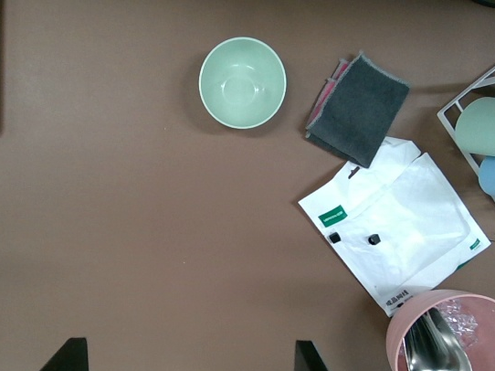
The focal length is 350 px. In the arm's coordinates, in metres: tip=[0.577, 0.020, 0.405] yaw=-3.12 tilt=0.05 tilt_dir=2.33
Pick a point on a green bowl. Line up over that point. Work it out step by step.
Green bowl: at (243, 78)
Going straight down, the gripper lands at: (200, 219)
Gap right in the image ≈ 0.068 m
Gap up in the image ≈ 0.213 m
Image right, in the arm's axes = (cos(yaw), sin(yaw)) = (cos(-3.12), sin(-3.12)) = (-1.000, -0.022)
Image up, in the arm's axes = (-sin(yaw), cos(yaw)) = (0.022, -1.000)
Move = gap right · image right + gap up · image up = 0.068 · (-1.000, -0.022) + 0.213 · (0.022, -1.000) = (-0.063, -0.214) m
Goal = tip + move = (0.577, 0.020) + (-0.063, -0.214) = (0.514, -0.194) m
Length of the move = √((-0.063)² + (-0.214)²) = 0.223 m
Lined up to begin with (within 0.02 m)? 0.223 ≥ 0.02, so no
